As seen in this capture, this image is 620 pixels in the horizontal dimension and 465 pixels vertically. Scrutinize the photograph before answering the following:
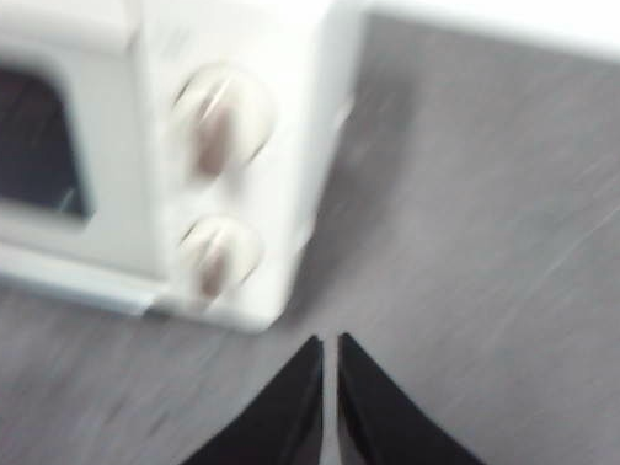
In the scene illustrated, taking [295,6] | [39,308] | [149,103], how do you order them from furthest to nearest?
[39,308] > [149,103] > [295,6]

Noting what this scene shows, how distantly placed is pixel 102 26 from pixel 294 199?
0.333 feet

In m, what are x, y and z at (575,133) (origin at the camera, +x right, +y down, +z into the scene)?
(0.249, -0.093, 0.514)

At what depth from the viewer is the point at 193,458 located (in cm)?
7.6

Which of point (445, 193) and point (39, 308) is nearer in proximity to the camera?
point (39, 308)

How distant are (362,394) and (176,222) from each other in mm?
181

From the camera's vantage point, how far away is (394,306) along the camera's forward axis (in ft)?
1.165

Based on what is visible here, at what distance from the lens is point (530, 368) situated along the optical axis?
33.2 cm

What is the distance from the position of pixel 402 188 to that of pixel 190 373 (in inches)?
8.58

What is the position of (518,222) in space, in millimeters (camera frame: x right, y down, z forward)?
(160, -8, 422)

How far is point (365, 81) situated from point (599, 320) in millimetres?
304

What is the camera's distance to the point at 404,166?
0.456m

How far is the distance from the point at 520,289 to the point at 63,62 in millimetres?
305

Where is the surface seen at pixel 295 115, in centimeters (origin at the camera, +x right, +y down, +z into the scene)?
(-0.5, -4.3, 20.3)

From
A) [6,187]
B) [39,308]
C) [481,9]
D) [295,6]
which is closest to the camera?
[295,6]

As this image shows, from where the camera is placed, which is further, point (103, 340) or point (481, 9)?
point (481, 9)

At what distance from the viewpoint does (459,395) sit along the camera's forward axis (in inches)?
12.44

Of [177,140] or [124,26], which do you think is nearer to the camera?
[124,26]

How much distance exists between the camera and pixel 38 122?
23.7cm

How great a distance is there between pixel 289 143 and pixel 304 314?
0.158 m

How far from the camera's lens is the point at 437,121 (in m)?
0.506

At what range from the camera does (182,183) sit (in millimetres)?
237

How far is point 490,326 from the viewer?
0.351 m
